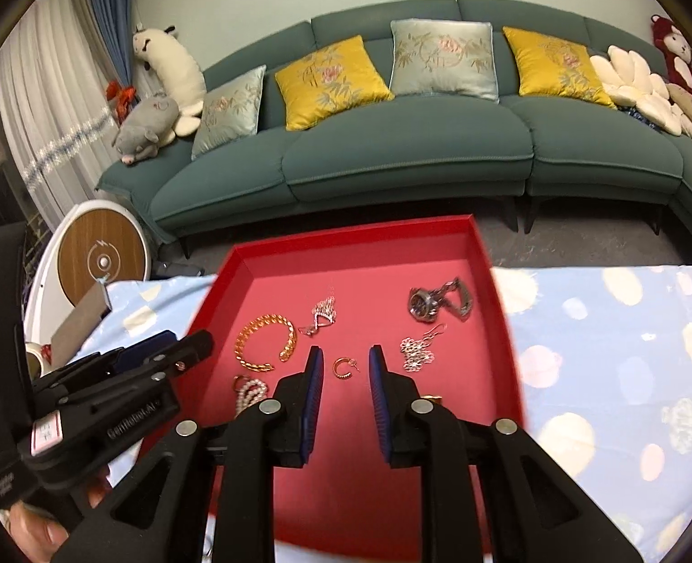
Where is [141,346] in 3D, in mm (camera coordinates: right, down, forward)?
(-142, 45, 152)

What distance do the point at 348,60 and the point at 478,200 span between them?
759 mm

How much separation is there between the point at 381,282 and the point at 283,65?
1342 millimetres

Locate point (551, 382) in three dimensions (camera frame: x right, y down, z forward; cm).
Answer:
(14.3, 7.0, 14.5)

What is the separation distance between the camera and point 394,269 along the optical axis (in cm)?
26.3

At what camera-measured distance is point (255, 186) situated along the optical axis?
2.593ft

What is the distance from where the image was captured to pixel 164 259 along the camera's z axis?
129.9 cm

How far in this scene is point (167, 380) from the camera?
0.094 meters

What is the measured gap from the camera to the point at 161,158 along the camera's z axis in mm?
1013

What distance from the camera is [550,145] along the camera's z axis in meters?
0.504

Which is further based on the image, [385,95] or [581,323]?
[385,95]

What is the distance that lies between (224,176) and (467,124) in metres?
0.757

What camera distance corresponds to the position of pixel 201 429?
0.066 meters

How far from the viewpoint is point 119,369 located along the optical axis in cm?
13.1

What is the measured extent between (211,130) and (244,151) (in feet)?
1.272

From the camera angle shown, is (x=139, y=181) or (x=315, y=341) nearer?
(x=315, y=341)

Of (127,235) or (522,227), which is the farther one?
(127,235)

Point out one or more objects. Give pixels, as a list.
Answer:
- small hoop (344, 367)
